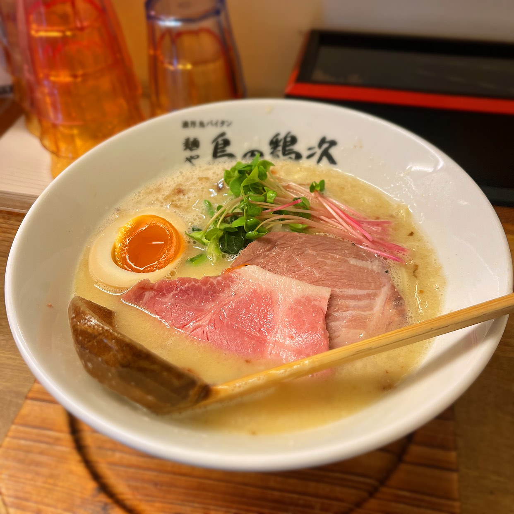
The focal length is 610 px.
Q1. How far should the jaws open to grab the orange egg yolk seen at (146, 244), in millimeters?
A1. 33 mm

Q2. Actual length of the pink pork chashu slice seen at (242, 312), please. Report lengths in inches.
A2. 3.3 in

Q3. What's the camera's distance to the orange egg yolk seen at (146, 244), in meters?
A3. 0.288 m

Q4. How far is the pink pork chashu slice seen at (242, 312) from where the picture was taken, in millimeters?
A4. 255 mm

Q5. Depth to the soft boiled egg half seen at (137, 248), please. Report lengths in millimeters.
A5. 286 mm

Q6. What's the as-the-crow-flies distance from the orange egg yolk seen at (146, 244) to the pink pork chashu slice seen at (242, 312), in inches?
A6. 2.5 in

